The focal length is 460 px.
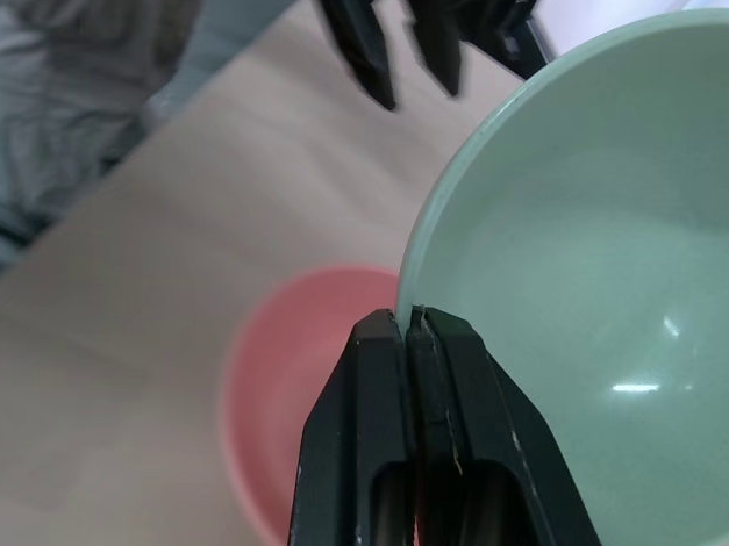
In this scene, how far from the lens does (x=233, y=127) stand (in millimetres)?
313

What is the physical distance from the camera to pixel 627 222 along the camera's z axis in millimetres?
129

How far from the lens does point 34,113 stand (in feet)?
1.932

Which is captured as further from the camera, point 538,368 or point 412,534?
point 538,368

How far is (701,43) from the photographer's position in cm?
8.9

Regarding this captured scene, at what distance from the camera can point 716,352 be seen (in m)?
0.139

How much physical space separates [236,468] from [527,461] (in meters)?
0.156

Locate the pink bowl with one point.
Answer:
(301, 379)

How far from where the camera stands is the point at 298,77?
37.8 centimetres

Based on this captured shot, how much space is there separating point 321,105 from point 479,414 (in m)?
0.348

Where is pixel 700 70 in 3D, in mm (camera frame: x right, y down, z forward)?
(70, -43, 96)

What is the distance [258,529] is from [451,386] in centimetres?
14.2

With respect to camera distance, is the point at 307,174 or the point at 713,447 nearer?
the point at 713,447

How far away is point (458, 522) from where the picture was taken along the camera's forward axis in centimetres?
6.2

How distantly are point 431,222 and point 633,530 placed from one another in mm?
113

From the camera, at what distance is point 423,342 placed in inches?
3.07

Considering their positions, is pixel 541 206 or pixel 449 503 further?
pixel 541 206

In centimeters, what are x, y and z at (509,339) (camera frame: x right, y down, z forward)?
(4.0, 1.9, 12.7)
